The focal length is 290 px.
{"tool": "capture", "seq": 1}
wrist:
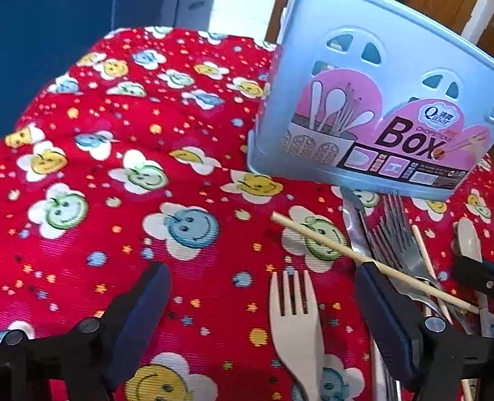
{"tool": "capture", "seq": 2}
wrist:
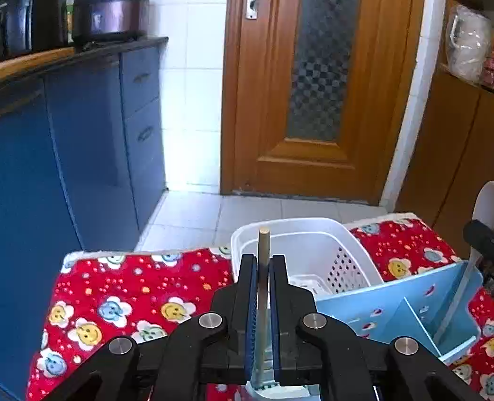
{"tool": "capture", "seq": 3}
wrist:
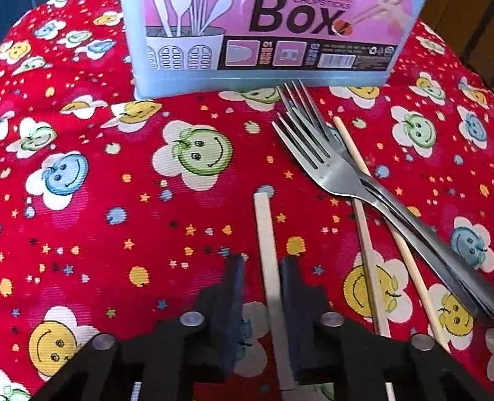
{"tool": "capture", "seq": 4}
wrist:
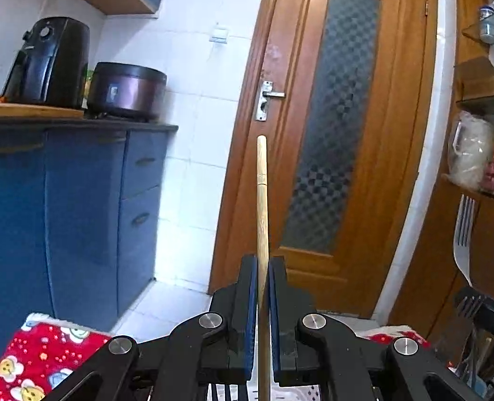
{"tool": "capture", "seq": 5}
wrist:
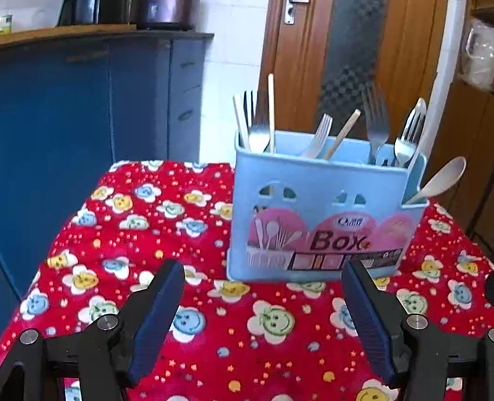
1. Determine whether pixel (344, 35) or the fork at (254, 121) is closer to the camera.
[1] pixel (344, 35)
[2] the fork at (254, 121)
2
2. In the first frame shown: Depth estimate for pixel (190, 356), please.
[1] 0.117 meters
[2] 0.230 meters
1
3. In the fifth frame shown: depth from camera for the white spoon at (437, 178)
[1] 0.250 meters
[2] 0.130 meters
1
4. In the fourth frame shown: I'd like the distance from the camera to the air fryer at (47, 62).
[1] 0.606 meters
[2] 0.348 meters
1
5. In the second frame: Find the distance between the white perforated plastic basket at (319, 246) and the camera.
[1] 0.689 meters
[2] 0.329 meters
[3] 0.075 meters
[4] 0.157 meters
2
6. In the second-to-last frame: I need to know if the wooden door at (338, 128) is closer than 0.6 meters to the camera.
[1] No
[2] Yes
1
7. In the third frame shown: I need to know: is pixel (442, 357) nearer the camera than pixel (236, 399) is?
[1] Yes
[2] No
1
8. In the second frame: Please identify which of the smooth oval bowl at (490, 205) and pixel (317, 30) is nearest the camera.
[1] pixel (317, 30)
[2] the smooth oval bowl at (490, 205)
2
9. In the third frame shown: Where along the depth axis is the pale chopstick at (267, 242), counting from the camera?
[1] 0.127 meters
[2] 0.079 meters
1
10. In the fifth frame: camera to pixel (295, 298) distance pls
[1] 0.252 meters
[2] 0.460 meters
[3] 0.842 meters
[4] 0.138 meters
1
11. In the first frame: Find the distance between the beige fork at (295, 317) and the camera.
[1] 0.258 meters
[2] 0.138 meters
2
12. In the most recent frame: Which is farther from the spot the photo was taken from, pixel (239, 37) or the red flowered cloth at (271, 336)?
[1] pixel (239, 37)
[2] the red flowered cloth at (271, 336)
1
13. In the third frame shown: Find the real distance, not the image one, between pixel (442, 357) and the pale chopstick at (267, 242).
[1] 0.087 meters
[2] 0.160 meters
1
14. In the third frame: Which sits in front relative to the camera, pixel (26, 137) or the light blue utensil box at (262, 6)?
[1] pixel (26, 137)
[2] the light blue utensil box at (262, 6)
2
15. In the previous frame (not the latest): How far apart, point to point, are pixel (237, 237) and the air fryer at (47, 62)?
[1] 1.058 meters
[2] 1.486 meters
1
